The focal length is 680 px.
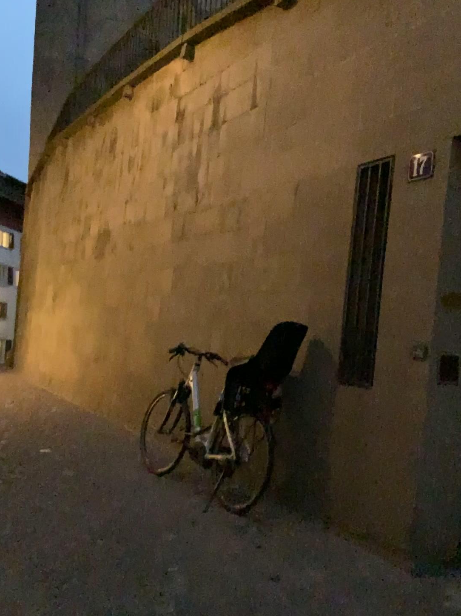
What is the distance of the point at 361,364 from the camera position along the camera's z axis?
430cm

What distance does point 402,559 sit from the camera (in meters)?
3.68

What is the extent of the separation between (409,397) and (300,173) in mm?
1981

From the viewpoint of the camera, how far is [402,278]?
3.92 meters

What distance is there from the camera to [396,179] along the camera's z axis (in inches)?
160

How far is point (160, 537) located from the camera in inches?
157

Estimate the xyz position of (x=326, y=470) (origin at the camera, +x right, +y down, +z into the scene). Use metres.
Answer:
(0.63, 1.07, 4.46)

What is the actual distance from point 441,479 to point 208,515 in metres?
1.54

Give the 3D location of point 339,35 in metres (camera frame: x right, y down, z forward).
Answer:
(0.77, -1.91, 4.80)

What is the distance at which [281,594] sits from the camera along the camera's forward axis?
128 inches

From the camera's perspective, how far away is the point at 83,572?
344 centimetres

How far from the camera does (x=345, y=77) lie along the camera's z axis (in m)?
4.64

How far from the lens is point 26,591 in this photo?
320cm

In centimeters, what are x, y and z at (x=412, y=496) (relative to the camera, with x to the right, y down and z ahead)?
(99, 102, 366)
